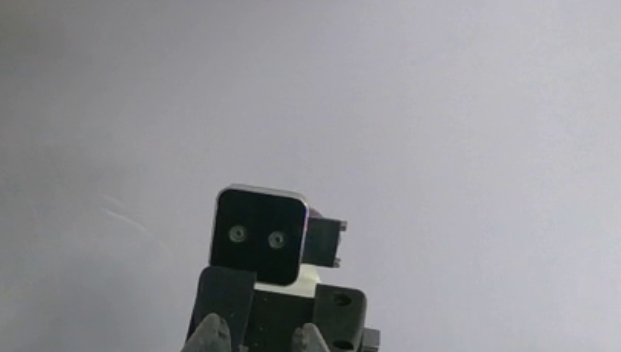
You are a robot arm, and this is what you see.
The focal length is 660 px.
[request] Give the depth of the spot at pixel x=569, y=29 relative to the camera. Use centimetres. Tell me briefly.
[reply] The spot at pixel x=569, y=29 is at a depth of 66.8 cm.
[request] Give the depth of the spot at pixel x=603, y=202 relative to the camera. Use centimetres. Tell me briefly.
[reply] The spot at pixel x=603, y=202 is at a depth of 70.7 cm.
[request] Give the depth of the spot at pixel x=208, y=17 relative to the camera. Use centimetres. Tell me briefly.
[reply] The spot at pixel x=208, y=17 is at a depth of 65.4 cm.
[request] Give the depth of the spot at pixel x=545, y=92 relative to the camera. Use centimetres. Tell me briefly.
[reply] The spot at pixel x=545, y=92 is at a depth of 67.8 cm.
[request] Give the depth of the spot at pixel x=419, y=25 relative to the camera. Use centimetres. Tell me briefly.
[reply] The spot at pixel x=419, y=25 is at a depth of 65.8 cm.
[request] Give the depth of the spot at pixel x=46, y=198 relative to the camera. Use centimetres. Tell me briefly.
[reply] The spot at pixel x=46, y=198 is at a depth of 68.1 cm.
